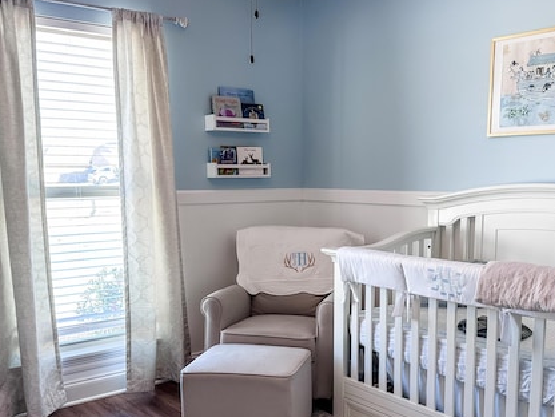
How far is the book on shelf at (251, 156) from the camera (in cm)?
395.3
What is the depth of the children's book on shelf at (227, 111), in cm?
378.5
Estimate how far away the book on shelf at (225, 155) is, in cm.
384.8
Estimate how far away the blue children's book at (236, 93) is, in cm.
387.7
